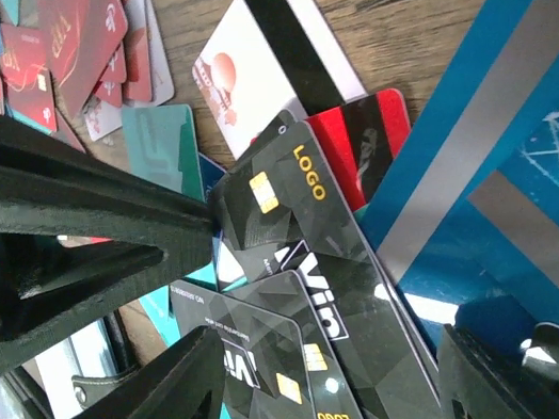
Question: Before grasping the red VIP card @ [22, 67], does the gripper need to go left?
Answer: yes

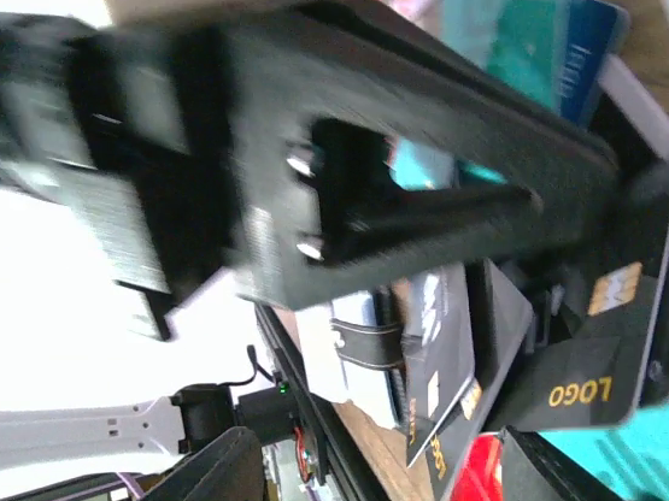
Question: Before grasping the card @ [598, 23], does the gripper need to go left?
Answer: no

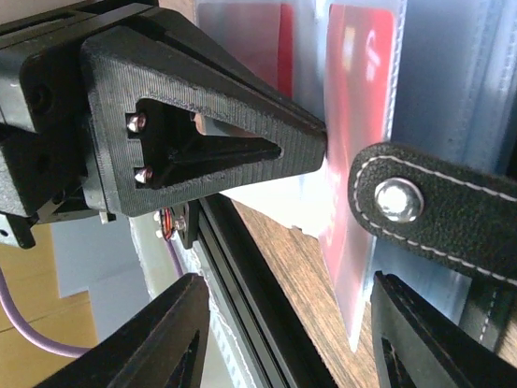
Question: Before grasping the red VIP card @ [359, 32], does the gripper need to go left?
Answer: no

